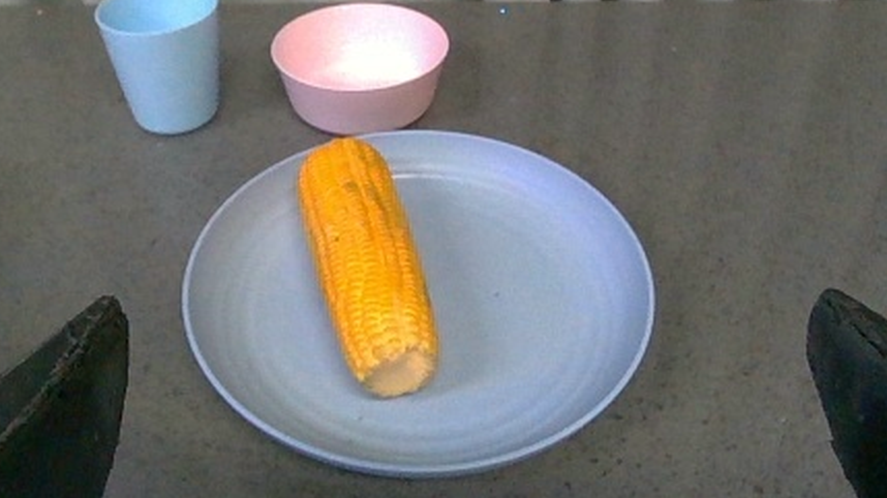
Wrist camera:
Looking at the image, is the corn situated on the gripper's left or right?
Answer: left
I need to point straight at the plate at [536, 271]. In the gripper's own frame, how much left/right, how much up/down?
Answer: 6.2 cm to the right, 20.4 cm down
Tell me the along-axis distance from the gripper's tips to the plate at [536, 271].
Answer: 25.5 cm
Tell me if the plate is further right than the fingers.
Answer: yes
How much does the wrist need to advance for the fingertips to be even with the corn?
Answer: 23.4 cm
